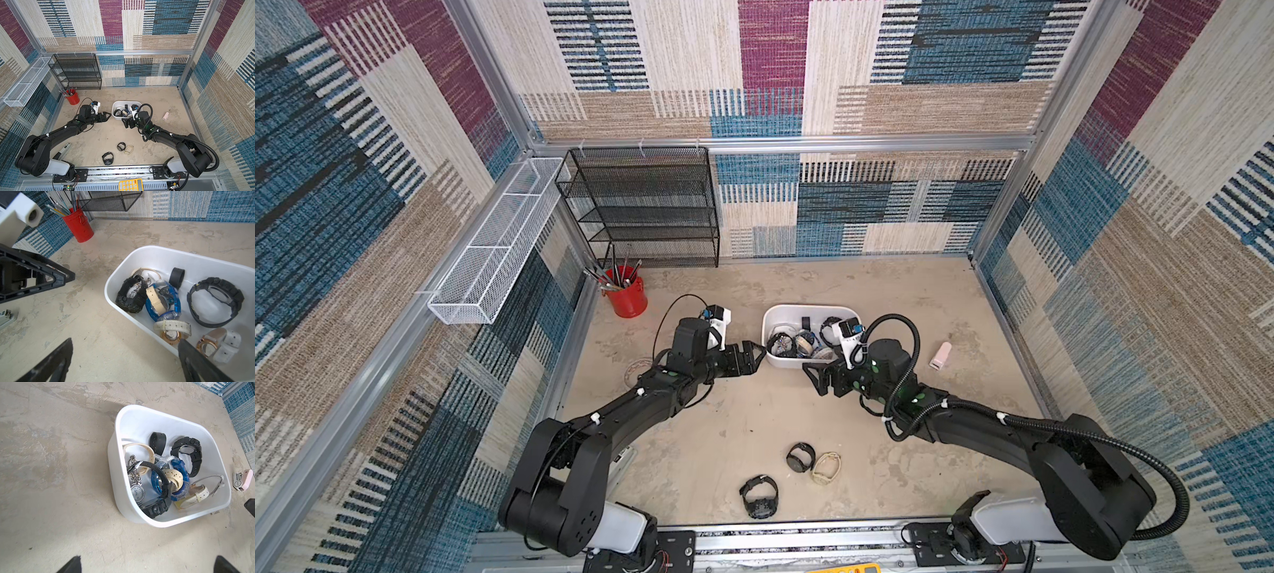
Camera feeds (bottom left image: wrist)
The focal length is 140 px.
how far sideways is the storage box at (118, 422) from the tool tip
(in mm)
Left 37 mm.
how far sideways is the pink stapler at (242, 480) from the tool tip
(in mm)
Right 286 mm.
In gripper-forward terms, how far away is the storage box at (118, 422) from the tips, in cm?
About 12.6 cm.
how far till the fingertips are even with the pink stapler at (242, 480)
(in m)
About 0.328 m.
